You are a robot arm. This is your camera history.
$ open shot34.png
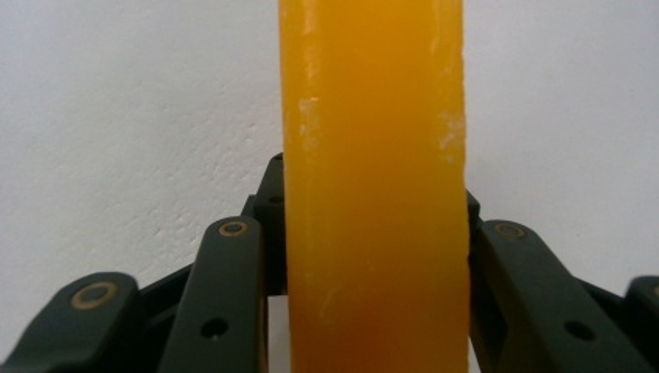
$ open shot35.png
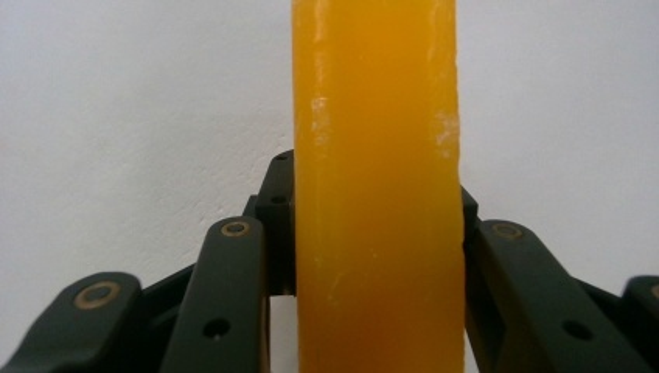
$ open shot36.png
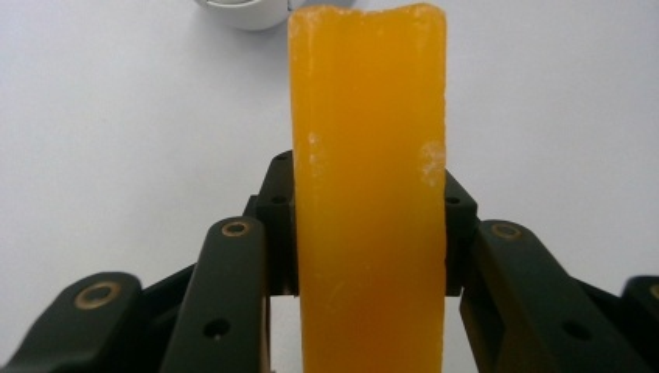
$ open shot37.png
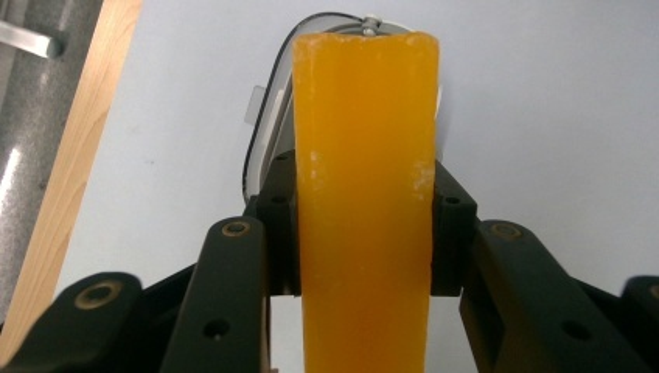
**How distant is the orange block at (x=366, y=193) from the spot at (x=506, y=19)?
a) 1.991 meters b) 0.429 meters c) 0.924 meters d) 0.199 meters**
d) 0.199 meters

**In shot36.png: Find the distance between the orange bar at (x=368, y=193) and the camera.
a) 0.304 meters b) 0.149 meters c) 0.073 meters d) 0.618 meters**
c) 0.073 meters

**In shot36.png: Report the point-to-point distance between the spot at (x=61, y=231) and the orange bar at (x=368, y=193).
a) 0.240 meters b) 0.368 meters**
a) 0.240 meters

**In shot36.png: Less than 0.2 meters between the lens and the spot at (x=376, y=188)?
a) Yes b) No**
a) Yes

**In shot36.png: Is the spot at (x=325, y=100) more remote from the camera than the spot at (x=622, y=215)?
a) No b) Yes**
a) No

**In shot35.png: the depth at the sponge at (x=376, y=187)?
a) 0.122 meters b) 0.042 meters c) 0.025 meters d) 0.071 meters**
d) 0.071 meters

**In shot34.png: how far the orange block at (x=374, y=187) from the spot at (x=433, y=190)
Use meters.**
0.012 meters

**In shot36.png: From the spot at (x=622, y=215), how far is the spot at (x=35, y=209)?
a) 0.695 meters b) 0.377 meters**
b) 0.377 meters

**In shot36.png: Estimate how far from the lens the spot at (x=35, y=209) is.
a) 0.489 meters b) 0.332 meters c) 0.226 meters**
c) 0.226 meters

